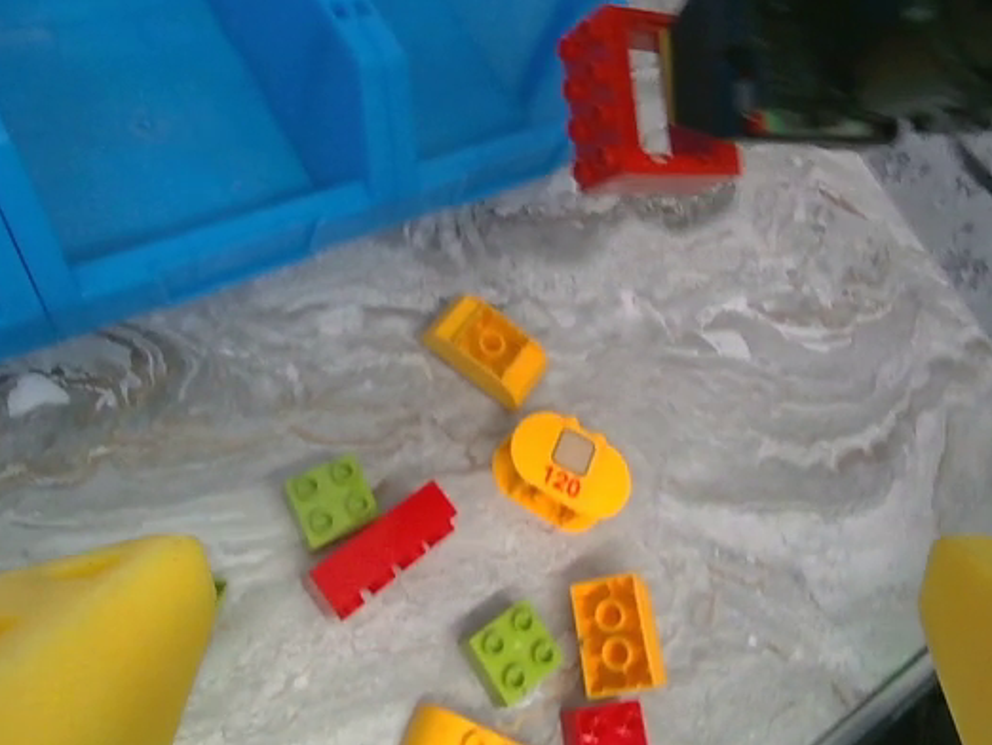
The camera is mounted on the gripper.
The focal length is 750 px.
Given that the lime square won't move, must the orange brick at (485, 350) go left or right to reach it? left
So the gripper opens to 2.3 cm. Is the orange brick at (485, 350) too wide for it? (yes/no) yes
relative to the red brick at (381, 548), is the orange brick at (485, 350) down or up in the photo up
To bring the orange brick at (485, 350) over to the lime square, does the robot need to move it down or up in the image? down
